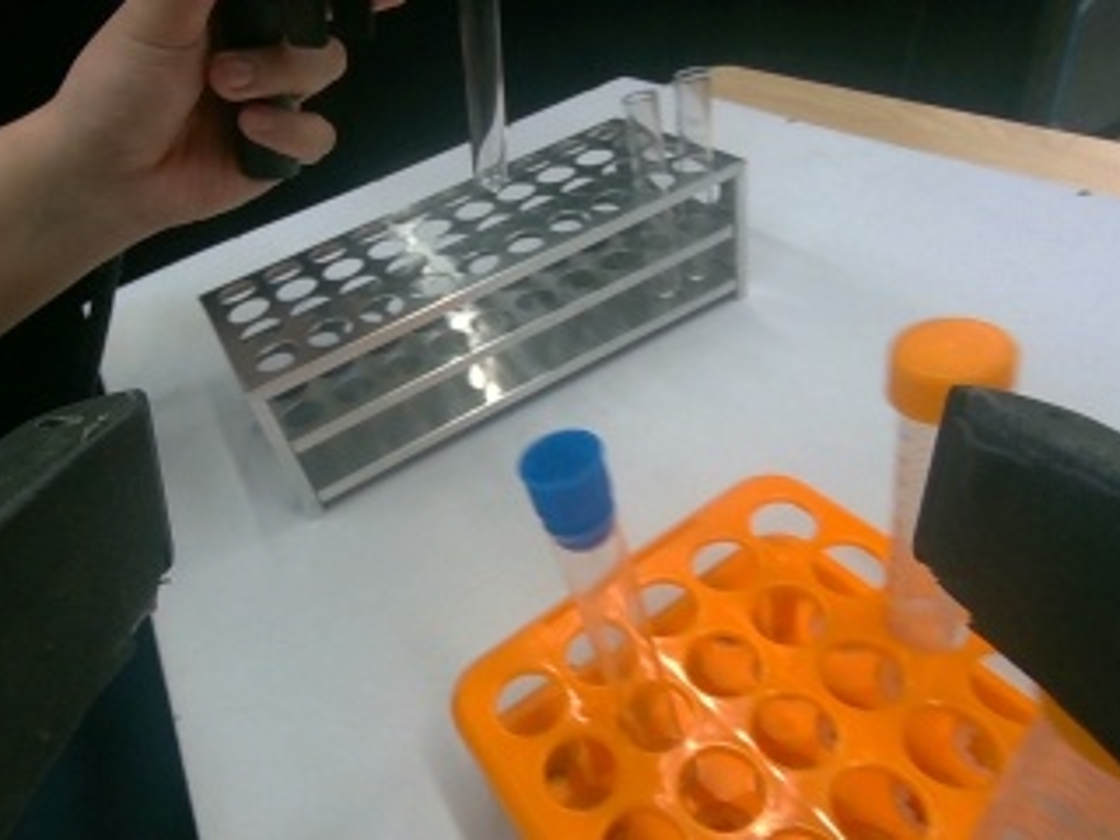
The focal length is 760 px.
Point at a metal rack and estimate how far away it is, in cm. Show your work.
Pixel: (442, 309)
Endpoints: (254, 403), (741, 172)
Span in pixels = √((741 − 254)² + (403 − 172)²) = 539 px
Physical span ≈ 23.9 cm
Distance from the camera = focal length × physical span / span in pixels = 760 × 23.9 / 539 = 33.7 cm
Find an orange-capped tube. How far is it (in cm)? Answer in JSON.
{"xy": [953, 351], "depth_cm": 13.7}
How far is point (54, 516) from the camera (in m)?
0.069
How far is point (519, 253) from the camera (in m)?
0.325
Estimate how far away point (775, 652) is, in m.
0.188
